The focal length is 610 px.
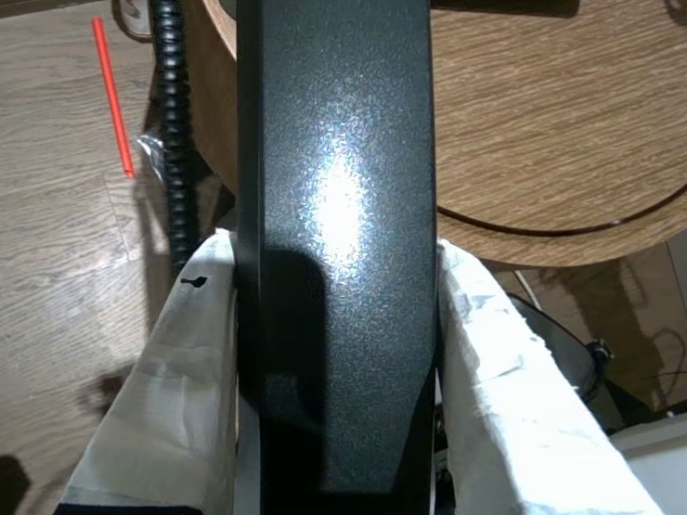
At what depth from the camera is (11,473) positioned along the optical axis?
28.94 inches

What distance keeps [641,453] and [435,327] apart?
0.957 feet

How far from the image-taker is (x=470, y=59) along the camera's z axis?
32.8cm

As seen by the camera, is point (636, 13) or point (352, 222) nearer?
point (352, 222)

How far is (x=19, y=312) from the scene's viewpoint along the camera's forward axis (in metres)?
0.759

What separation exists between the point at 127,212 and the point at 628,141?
653mm

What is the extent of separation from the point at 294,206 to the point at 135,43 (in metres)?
0.871

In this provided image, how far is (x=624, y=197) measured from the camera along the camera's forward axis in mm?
360

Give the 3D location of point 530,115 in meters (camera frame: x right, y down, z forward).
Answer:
(0.098, -0.076, 0.339)

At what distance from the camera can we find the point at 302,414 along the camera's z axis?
0.090m

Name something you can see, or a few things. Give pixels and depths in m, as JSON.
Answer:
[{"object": "phone handset", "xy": [337, 174], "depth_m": 0.094}, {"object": "red straw", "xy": [114, 97], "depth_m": 0.836}]

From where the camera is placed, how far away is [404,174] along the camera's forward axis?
0.097 m

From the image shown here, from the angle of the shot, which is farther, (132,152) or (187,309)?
(132,152)

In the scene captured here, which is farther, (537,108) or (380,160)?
(537,108)

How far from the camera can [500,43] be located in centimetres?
33.5

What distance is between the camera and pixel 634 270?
3.710ft

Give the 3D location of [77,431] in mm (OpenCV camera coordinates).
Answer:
(-358, 235, 767)

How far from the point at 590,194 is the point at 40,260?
69.2 centimetres
